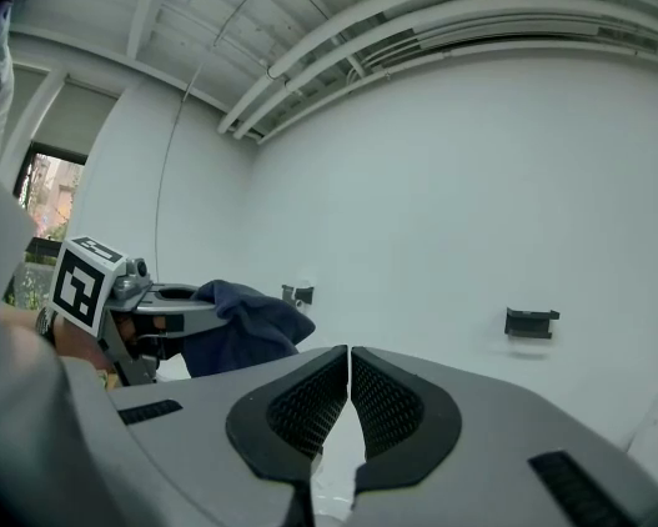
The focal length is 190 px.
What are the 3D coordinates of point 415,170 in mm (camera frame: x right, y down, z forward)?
(402, -443, 774)

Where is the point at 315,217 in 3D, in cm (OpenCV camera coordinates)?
(-8.8, -28.2, 115.1)

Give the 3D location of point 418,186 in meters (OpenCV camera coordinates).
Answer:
(0.406, -0.352, 0.758)

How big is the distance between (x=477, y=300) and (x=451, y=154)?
2.123ft

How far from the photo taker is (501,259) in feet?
1.724

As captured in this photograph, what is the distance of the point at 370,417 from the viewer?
8.3 cm

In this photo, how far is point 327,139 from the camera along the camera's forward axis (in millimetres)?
1186

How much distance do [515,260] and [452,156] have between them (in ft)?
1.710

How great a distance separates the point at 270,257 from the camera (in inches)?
55.28

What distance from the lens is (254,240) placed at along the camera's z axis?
1.601 meters

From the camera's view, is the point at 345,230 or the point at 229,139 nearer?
the point at 345,230

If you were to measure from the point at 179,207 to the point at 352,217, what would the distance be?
150.0cm

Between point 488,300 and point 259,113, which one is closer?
point 488,300

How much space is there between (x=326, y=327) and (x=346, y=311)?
0.536ft

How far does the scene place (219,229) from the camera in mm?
1675

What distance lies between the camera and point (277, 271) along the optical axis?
1327mm

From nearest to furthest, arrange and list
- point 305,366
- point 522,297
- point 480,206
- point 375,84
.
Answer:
point 305,366, point 522,297, point 480,206, point 375,84

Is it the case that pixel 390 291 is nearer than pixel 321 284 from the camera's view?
Yes

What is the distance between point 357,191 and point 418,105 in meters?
0.619

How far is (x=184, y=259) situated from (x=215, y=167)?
2.944 ft

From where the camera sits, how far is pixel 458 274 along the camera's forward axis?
625mm

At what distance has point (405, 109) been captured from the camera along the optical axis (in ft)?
2.709

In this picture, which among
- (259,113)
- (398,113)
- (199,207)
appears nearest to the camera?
(398,113)
